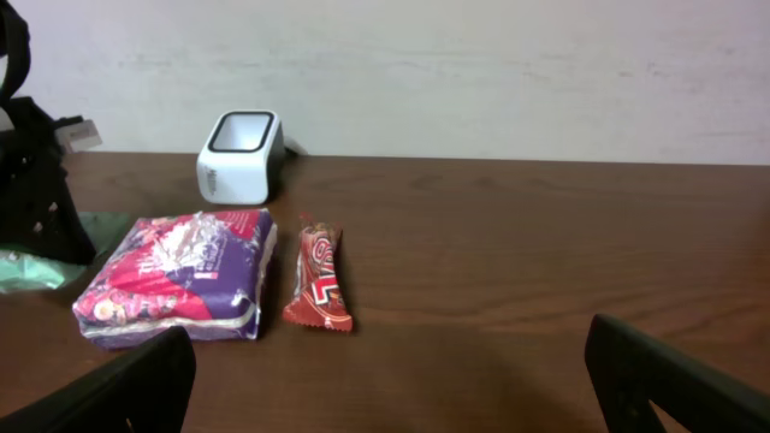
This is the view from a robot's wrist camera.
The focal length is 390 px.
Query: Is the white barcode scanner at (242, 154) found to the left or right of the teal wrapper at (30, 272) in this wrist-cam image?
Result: right
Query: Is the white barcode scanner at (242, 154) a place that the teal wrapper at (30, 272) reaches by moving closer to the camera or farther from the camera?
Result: farther
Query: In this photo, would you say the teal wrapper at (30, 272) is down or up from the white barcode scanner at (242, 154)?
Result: down
